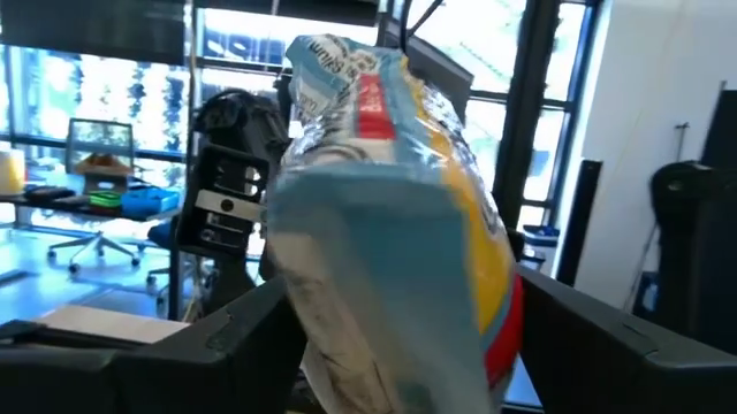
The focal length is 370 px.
Operator: how far is it the surface at (453,25) to the surface at (37,31)
Give it in m. Digits only.
Robot: 3.2
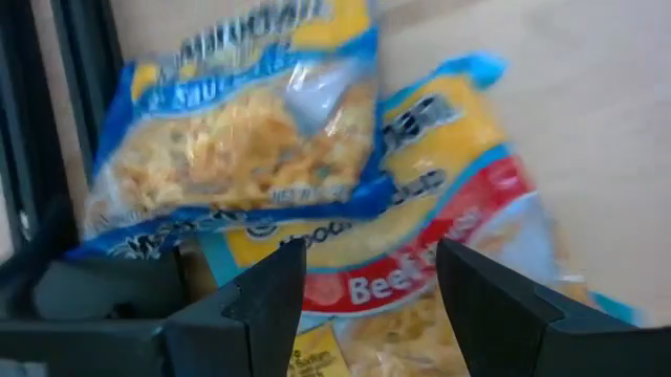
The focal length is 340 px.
Operator: how far is it the surface at (560,152) to the surface at (129,278)
Give it in m. Digits only.
Robot: 0.2
